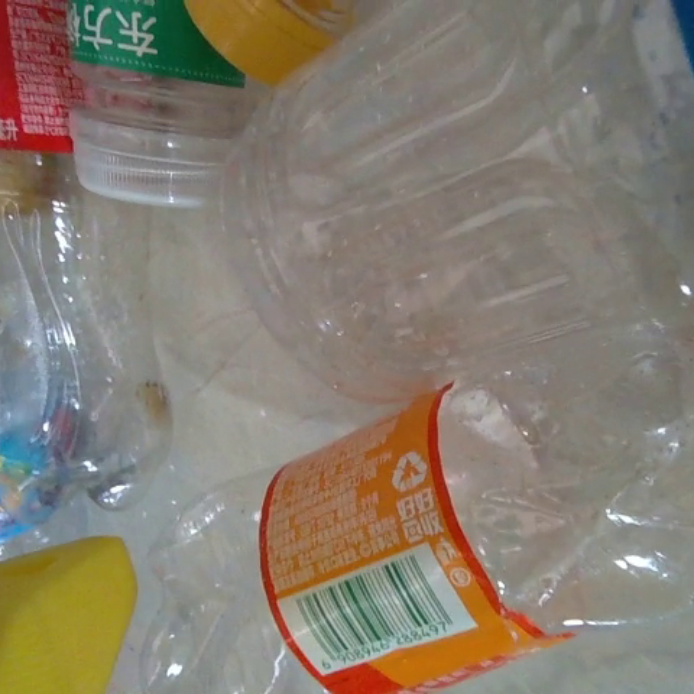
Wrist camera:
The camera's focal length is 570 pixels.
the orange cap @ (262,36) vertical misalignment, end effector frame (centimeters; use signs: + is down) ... -7.8
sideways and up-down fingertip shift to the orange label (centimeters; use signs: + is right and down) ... 0.2, 0.9
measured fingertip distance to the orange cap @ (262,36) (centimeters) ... 9.8
